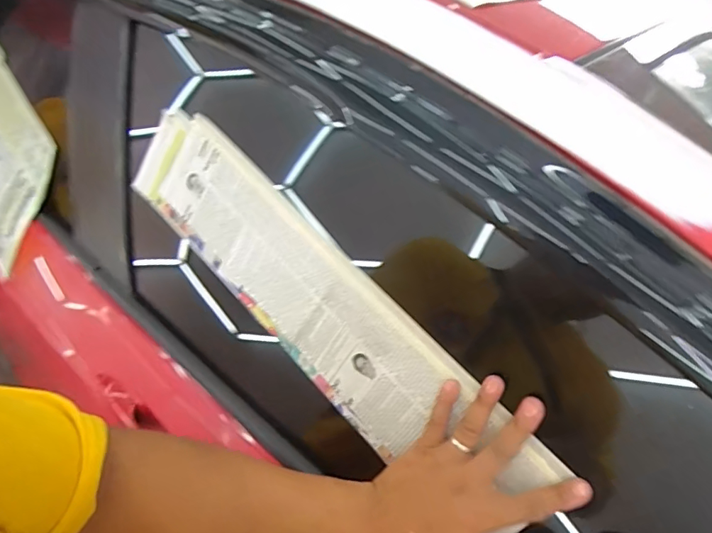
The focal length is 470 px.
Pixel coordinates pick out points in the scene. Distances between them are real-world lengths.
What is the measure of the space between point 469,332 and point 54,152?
797 mm

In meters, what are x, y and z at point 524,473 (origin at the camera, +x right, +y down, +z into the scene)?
(0.138, 0.171, 0.387)

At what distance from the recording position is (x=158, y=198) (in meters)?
0.632

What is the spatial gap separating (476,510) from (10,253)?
3.487 ft

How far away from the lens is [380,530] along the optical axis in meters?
0.379

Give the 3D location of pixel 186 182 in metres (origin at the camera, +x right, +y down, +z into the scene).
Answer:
(-0.216, -0.107, 0.600)

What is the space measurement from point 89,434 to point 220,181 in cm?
32.1

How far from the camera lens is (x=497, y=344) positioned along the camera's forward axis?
0.703 m

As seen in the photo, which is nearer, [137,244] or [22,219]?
[22,219]

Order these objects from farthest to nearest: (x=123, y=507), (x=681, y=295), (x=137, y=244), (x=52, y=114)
1. (x=137, y=244)
2. (x=52, y=114)
3. (x=681, y=295)
4. (x=123, y=507)

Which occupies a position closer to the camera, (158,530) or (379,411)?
(158,530)

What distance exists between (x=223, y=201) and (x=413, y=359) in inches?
11.58

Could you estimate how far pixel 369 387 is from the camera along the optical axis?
1.542ft

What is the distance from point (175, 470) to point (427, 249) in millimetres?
509

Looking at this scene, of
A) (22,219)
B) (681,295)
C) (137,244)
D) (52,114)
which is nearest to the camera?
(681,295)

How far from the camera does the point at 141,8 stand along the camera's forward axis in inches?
24.21

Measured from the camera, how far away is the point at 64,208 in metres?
0.912

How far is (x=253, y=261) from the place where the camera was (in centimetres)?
54.9

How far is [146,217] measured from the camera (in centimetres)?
166.3

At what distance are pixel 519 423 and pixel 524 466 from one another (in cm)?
4.3

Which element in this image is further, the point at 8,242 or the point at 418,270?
the point at 8,242

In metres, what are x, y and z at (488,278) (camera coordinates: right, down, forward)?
(0.209, 0.018, 0.739)

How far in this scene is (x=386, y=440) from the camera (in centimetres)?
46.6
